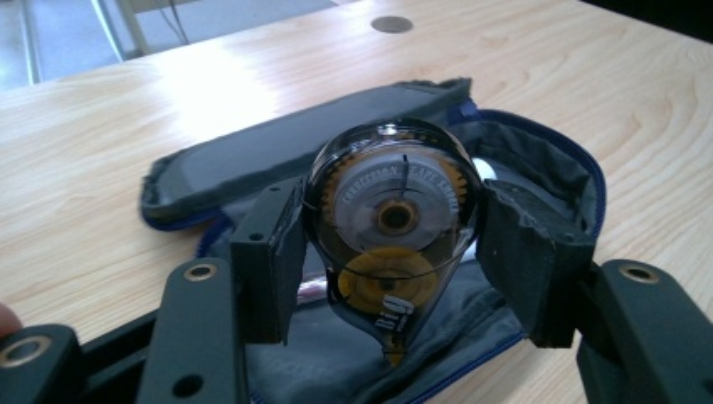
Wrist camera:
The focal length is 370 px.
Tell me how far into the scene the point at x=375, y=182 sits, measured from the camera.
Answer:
Approx. 9.0 cm
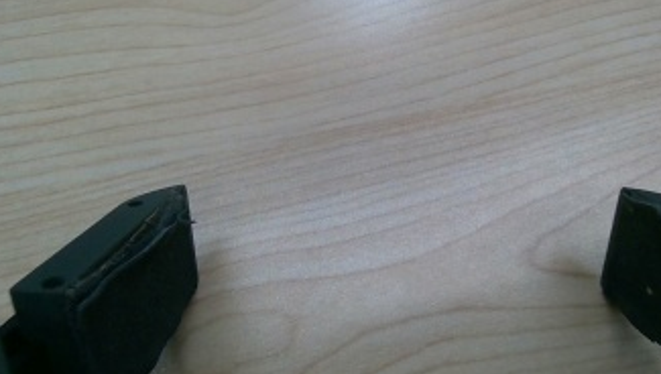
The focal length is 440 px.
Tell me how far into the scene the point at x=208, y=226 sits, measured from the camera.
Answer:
Approx. 10.6 cm
